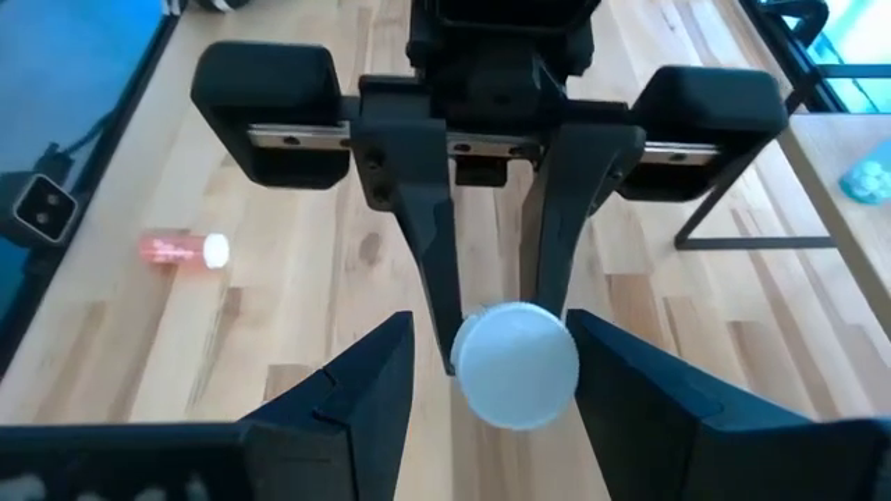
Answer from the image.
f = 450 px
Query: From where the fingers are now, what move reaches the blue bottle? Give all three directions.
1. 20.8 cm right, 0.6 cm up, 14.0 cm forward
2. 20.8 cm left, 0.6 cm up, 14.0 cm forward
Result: 1.
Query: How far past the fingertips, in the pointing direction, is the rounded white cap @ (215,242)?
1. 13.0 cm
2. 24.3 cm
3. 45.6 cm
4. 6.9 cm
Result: 2.
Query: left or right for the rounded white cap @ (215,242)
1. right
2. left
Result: 2.
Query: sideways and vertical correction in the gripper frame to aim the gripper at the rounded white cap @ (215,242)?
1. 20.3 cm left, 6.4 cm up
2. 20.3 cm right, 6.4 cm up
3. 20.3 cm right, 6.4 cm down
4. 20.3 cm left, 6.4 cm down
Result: 4.
